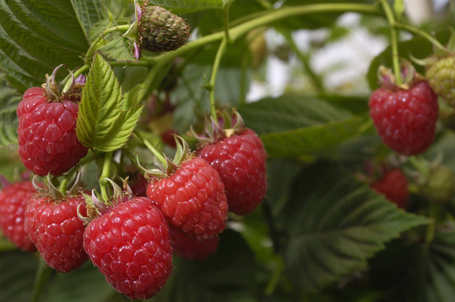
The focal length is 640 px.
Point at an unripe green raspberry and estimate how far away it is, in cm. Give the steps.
Location: (161, 30)
Opposite edges: (139, 20), (186, 40)
Size in pixels = √((186 - 139)² + (40 - 20)²) = 51 px
Real size ≈ 1.3 cm
Distance = focal length × real size / size in pixels = 640 × 1.3 / 51 = 16.3 cm
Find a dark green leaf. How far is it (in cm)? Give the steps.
Location: (289, 113)
Opposite edges: (242, 116), (350, 114)
Size in pixels = √((350 - 242)² + (116 - 114)²) = 108 px
Real size ≈ 4.3 cm
Distance = focal length × real size / size in pixels = 640 × 4.3 / 108 = 25.5 cm
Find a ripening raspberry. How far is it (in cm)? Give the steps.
Location: (49, 129)
Opposite edges: (50, 172), (57, 67)
Size in pixels = √((57 - 50)² + (172 - 67)²) = 105 px
Real size ≈ 2.8 cm
Distance = focal length × real size / size in pixels = 640 × 2.8 / 105 = 17.1 cm
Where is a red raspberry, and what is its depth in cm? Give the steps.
Location: (131, 248)
Opposite edges: (117, 206), (148, 298)
Size in pixels = √((148 - 117)² + (298 - 206)²) = 97 px
Real size ≈ 2.5 cm
Distance = focal length × real size / size in pixels = 640 × 2.5 / 97 = 16.5 cm
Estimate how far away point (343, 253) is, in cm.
24.6
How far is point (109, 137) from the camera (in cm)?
17.4
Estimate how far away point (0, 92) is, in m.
0.207
